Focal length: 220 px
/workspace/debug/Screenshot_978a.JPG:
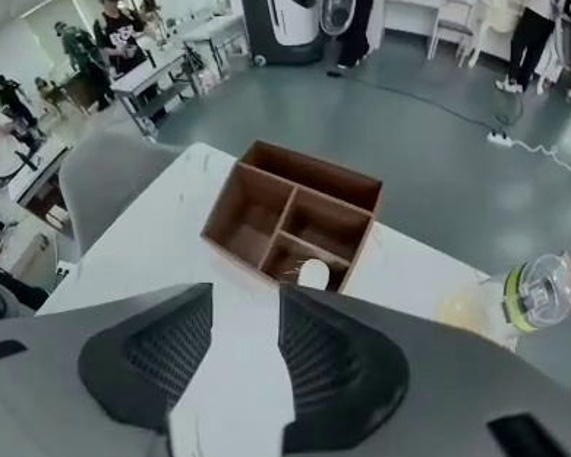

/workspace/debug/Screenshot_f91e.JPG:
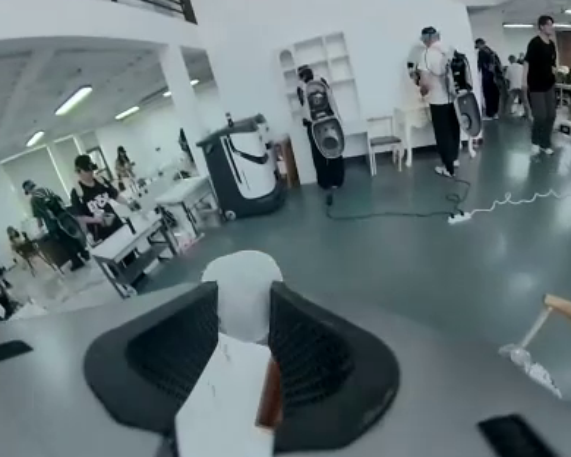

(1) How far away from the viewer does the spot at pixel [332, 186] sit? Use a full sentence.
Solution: The depth at the spot at pixel [332, 186] is 9.1 feet.
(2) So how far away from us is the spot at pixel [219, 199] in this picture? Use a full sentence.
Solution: Relative to the camera, the spot at pixel [219, 199] sits at a depth of 8.4 feet.
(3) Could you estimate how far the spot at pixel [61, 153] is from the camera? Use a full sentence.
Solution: The spot at pixel [61, 153] lies at roughly 13.2 feet from the camera.
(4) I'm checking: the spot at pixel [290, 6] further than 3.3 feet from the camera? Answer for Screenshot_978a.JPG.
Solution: Yes
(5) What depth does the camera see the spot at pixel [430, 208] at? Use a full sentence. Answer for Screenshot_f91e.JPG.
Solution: Along the camera's viewing axis, the spot at pixel [430, 208] is 6.4 feet out.
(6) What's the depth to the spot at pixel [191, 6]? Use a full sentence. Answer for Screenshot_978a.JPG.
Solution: Along the camera's viewing axis, the spot at pixel [191, 6] is 13.5 feet out.
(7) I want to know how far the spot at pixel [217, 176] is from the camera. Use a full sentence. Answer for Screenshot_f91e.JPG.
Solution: The distance between the camera and the spot at pixel [217, 176] comes out to 7.9 feet.
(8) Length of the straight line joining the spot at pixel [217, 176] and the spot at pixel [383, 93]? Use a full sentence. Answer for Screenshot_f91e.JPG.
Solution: Measured in 3D, the distance from the spot at pixel [217, 176] to the spot at pixel [383, 93] is 8.1 feet.
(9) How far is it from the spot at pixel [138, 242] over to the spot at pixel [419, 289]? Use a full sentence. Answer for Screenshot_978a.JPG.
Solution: The straight-line distance between the spot at pixel [138, 242] and the spot at pixel [419, 289] is 1.6 feet.
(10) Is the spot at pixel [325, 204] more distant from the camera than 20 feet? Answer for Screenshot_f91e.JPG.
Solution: No
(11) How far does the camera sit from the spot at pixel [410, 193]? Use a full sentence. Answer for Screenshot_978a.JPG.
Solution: The camera sees the spot at pixel [410, 193] at a depth of 4.1 feet.
